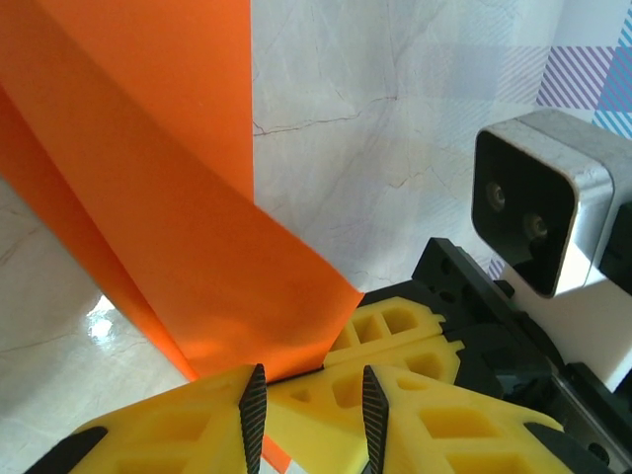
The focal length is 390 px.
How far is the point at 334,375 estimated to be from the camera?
11.7cm

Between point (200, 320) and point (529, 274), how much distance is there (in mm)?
99

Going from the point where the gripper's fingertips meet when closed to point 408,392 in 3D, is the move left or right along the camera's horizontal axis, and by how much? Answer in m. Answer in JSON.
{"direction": "right", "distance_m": 0.018}

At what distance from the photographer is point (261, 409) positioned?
0.291 feet

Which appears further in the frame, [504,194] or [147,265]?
[504,194]

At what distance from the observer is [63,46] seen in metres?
0.07

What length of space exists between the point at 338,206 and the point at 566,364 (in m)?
0.10

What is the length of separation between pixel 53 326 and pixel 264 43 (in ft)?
0.30

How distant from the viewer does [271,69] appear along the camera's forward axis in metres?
0.12

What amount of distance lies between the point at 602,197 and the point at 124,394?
13.2 centimetres

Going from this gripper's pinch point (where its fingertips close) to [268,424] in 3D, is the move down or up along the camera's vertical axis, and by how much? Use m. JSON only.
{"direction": "down", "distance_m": 0.021}

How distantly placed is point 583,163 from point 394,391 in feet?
0.23

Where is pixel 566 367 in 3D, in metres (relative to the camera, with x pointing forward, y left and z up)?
(0.124, -0.083, -0.042)

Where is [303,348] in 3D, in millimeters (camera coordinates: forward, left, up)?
(109, 2, -31)

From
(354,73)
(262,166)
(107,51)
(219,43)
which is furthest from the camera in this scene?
(354,73)

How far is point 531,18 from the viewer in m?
0.39

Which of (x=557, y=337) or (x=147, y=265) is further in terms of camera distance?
(x=557, y=337)

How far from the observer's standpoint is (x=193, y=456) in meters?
0.06

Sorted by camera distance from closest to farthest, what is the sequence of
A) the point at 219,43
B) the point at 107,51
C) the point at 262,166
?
1. the point at 107,51
2. the point at 219,43
3. the point at 262,166

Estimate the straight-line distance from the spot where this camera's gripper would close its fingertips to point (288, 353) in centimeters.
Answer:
1.9

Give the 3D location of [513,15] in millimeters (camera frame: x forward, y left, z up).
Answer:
(332, -177, 193)

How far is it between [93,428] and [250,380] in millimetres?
29

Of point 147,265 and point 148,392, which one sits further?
point 148,392

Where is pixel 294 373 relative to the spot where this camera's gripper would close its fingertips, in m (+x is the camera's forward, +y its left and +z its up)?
(0.023, 0.005, -0.005)

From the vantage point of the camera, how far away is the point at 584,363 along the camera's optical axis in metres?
0.12

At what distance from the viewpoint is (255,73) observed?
4.49 inches

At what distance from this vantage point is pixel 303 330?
10.5 centimetres
